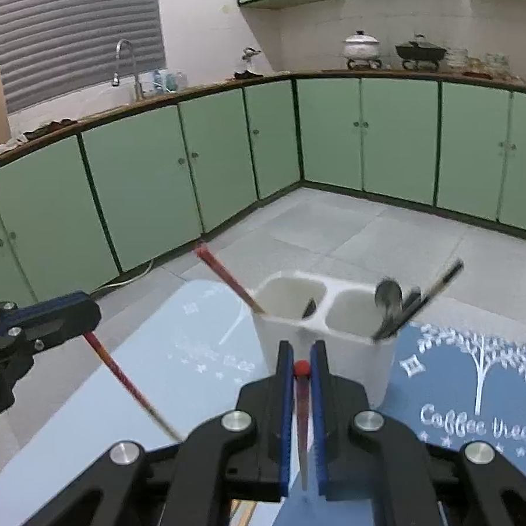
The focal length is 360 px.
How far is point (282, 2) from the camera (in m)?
2.114
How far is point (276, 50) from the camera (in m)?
2.533
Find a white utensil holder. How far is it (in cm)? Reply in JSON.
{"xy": [346, 316], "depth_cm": 36.5}
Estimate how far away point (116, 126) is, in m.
1.296
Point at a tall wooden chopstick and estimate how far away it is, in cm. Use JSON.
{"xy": [223, 271], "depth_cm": 29.7}
